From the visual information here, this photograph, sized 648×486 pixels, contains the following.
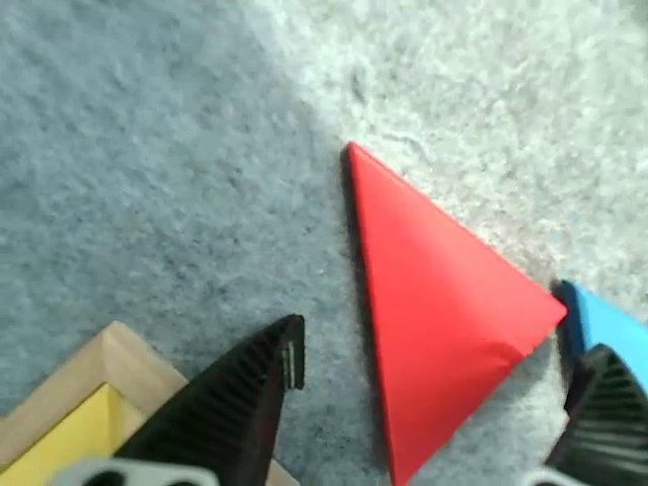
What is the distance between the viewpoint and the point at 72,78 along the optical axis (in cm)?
10.5

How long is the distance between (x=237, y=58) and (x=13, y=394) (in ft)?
0.354

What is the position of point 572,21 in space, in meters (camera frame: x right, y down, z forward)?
(0.056, -0.052, 0.108)

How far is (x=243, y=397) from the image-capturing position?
0.093 m

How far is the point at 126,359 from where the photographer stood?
4.47 inches

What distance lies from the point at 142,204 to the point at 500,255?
0.090 m

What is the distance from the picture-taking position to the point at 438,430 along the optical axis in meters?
0.121

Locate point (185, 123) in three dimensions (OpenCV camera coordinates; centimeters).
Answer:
(-3.6, -2.9, 10.9)

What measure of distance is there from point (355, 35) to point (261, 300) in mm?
69

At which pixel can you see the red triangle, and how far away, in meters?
(434,293), 0.113 meters

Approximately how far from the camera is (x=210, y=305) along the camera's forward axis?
0.396 feet

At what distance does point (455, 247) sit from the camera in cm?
11.2

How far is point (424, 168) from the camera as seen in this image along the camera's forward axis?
0.376 ft

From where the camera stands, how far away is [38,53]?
103mm

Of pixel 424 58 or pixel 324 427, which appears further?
pixel 324 427

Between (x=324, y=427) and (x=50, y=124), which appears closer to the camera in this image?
(x=50, y=124)
